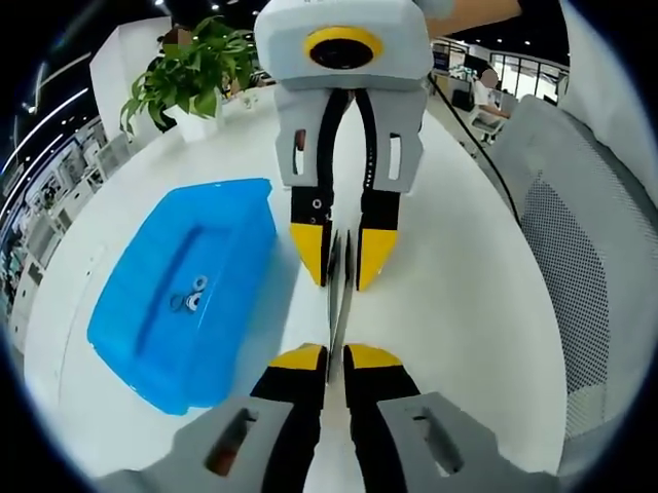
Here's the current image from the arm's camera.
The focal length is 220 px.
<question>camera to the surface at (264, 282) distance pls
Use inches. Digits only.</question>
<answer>6.2</answer>
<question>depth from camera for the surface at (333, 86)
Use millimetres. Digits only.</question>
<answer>91</answer>
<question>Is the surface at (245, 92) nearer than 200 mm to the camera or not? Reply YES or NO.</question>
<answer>NO</answer>
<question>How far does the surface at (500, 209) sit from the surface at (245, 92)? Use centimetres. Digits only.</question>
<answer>62.9</answer>
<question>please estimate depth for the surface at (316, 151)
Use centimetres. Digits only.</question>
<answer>11.1</answer>
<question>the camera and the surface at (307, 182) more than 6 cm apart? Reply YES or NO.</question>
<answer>YES</answer>
